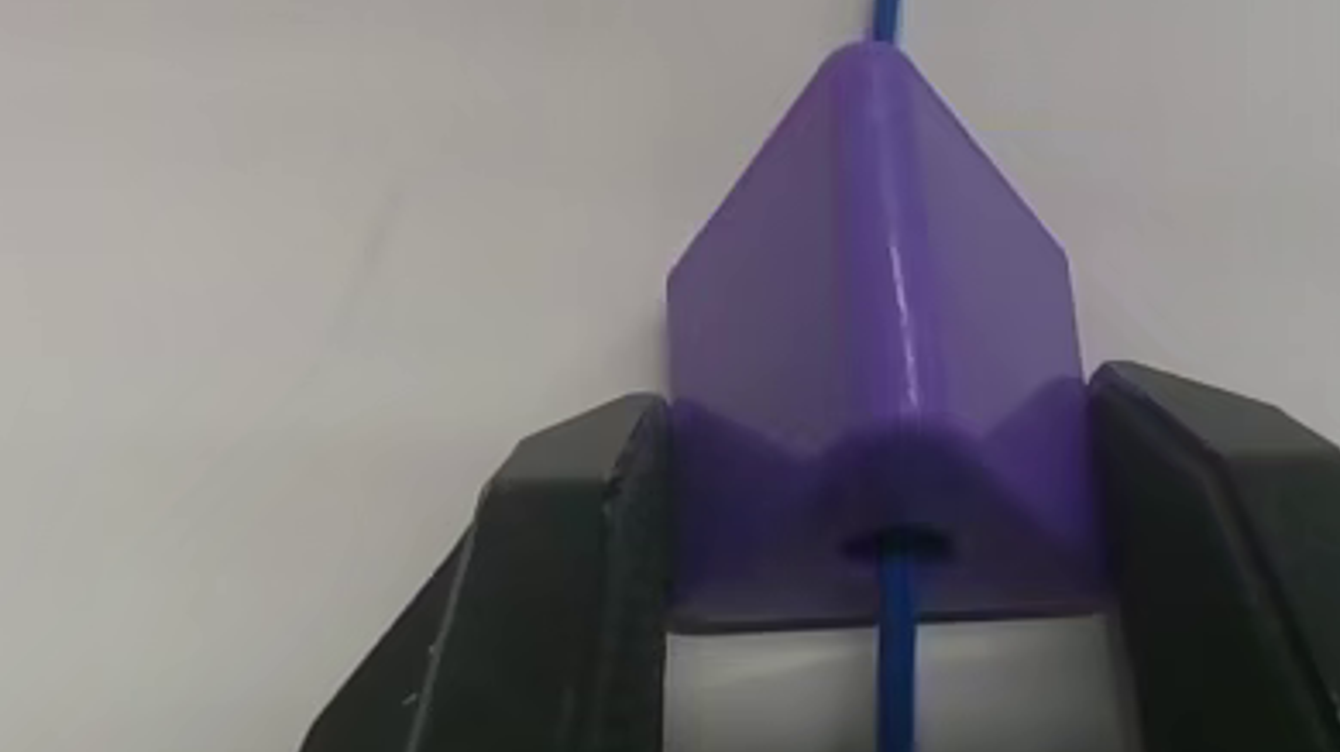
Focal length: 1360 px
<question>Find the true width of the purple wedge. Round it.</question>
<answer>3 cm</answer>
